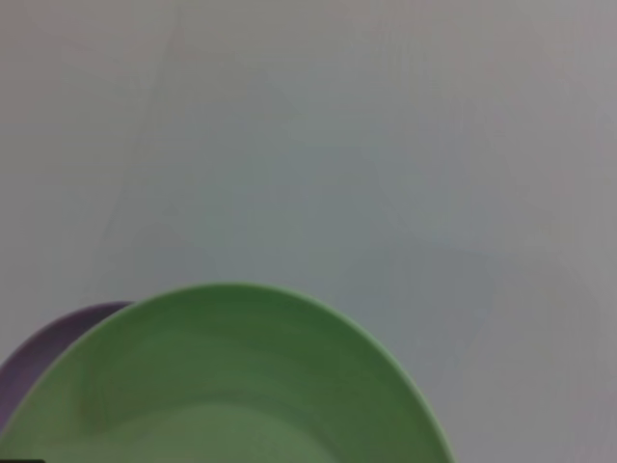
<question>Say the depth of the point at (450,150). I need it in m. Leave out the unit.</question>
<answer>0.573</answer>
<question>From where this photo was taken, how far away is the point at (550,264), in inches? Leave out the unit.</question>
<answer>21.1</answer>
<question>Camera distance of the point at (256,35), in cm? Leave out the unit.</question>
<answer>62.5</answer>
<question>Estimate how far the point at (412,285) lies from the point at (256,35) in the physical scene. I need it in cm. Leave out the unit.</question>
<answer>31.0</answer>
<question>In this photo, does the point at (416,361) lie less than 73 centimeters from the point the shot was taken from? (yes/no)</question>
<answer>yes</answer>
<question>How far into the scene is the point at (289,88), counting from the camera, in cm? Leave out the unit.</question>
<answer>61.1</answer>
